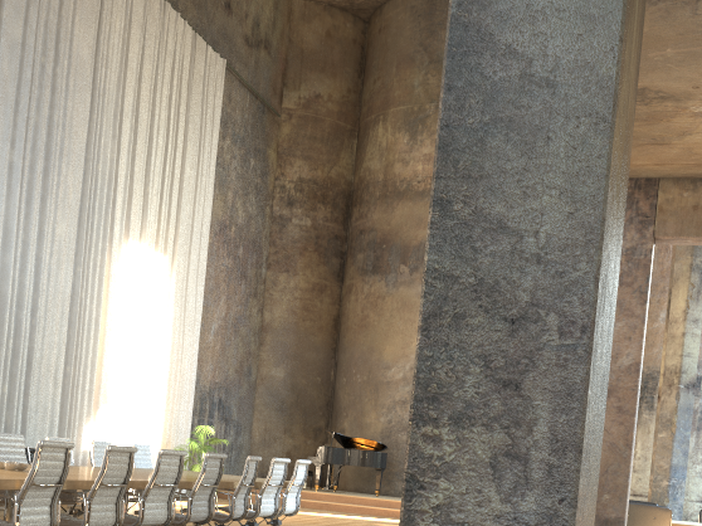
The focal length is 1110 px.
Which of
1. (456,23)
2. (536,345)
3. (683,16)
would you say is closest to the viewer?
(536,345)

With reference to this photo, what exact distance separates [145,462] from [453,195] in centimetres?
978

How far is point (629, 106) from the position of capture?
3.64 meters

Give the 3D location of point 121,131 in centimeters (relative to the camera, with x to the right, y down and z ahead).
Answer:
(-376, -213, 1849)

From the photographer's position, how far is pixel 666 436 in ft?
52.4

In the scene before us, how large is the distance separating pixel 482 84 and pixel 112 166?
15707 mm

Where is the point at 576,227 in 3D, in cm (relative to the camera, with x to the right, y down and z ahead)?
(56, -8, 292)

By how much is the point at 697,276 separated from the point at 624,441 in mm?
6697

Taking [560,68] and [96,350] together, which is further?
[96,350]

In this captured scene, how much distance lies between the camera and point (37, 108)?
1601 centimetres

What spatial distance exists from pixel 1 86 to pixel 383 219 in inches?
470

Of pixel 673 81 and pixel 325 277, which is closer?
pixel 673 81

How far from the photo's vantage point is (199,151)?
21598 millimetres

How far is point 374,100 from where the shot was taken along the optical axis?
87.8 feet

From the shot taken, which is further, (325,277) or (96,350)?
(325,277)

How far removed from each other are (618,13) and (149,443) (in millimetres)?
17637

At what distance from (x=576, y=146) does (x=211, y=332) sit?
66.6 ft

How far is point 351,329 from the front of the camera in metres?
25.9

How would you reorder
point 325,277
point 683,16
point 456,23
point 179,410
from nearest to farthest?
point 456,23 < point 683,16 < point 179,410 < point 325,277

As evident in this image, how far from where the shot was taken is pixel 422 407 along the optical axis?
293cm

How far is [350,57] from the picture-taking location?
27.7 meters

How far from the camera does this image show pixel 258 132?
82.8 feet

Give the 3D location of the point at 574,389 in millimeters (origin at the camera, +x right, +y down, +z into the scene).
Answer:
(562, 321, 2845)
